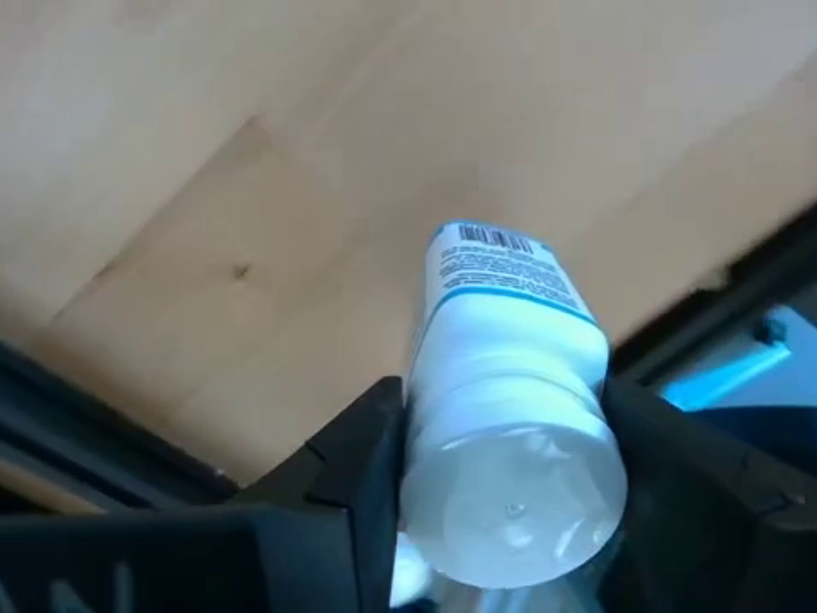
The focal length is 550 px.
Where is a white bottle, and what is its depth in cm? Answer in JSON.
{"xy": [513, 486], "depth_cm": 8.6}
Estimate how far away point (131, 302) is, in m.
0.174
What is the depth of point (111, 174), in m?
0.153
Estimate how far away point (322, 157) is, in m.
0.158
